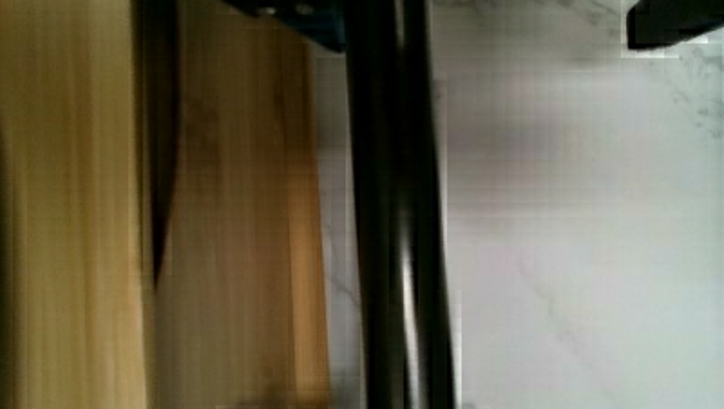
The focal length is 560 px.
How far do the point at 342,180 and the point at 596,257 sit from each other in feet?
0.331

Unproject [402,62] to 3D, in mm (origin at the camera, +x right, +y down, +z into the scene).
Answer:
(10, -33, 131)

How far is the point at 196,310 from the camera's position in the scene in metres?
0.128

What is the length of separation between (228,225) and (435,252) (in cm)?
5.6

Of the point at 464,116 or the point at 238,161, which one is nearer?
the point at 238,161

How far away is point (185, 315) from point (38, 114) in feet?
0.163

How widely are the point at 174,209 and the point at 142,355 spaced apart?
36 mm

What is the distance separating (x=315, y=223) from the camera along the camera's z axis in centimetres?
22.0

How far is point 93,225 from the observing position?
9.9 centimetres

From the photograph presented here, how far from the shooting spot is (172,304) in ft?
0.384

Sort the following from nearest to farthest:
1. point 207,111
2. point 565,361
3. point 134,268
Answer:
point 134,268
point 207,111
point 565,361

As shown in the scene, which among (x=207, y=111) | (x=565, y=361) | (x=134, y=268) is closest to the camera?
(x=134, y=268)

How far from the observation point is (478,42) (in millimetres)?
217

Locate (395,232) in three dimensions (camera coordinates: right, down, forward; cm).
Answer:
(0.8, 0.6, 12.8)

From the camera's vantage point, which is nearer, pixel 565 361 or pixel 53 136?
pixel 53 136

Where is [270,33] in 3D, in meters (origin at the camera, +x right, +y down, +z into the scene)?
(-0.031, -0.058, 0.191)

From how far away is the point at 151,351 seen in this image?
0.327 ft

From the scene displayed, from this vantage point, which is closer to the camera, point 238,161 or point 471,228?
point 238,161

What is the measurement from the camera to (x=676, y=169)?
0.201m

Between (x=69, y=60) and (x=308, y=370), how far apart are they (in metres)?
0.139

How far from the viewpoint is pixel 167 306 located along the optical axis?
11.4 centimetres

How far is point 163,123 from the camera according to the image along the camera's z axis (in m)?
0.117

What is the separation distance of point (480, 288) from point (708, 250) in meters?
0.082
